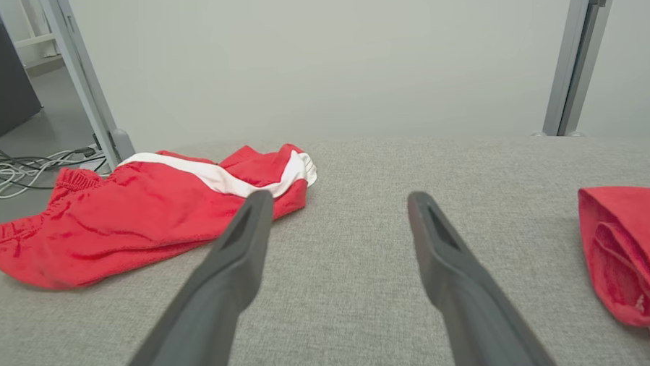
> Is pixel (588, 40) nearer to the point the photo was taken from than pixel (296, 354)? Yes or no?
No
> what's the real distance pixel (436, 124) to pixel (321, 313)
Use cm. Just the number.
57.7
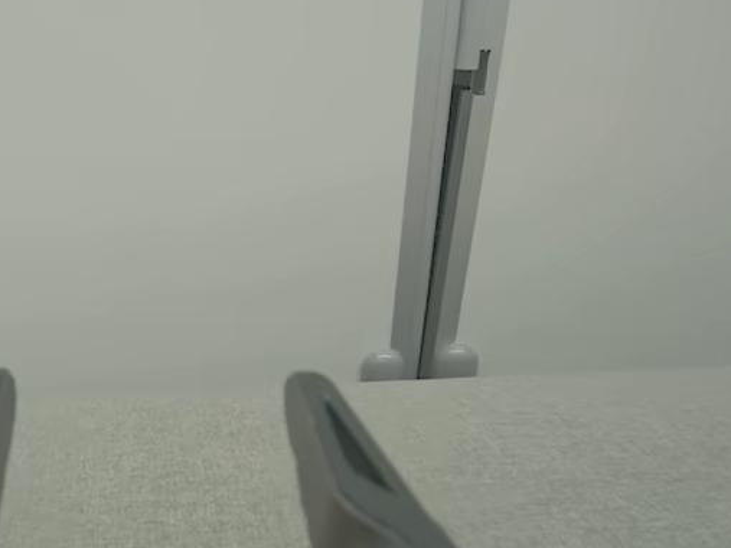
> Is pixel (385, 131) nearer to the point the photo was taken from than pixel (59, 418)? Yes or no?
No
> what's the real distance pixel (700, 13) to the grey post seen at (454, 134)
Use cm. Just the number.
20.4
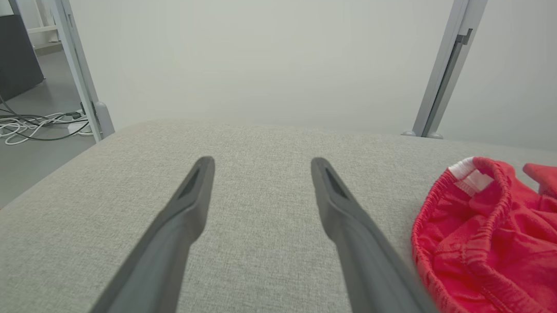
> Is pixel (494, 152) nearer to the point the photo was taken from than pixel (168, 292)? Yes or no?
No
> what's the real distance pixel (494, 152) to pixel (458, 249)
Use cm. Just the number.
27.5
